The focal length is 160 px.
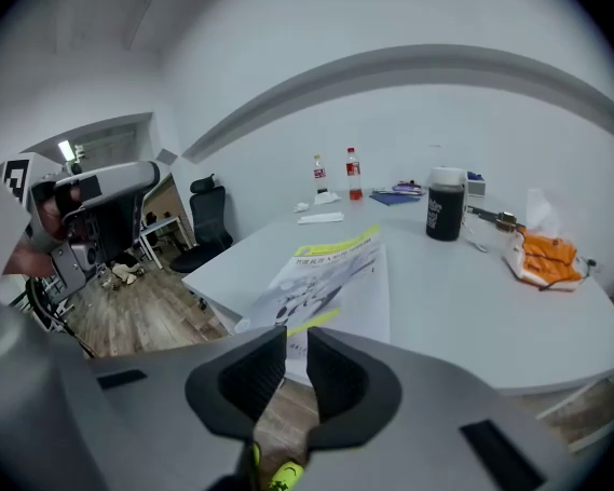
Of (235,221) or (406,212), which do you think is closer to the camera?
(406,212)

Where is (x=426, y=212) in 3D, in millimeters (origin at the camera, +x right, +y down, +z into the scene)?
(417, -117, 505)

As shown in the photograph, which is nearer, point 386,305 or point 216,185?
point 386,305

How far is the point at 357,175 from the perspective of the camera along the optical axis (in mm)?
732

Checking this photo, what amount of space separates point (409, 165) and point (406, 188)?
0.189 meters

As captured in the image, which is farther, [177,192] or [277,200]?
[177,192]

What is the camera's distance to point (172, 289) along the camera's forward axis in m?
1.712

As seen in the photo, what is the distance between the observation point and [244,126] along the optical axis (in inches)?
45.73

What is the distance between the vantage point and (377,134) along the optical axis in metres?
0.821

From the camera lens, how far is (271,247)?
46.6 centimetres

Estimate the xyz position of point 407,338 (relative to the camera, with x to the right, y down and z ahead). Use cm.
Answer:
(12.6, 11.4, 17.2)

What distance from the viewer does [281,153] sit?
3.785 feet

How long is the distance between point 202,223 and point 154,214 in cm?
402.9

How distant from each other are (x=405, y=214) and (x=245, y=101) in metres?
1.234

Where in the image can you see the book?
(330, 273)

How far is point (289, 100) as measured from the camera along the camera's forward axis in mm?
920

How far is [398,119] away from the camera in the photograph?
2.376ft

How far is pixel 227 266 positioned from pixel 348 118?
3.411 ft
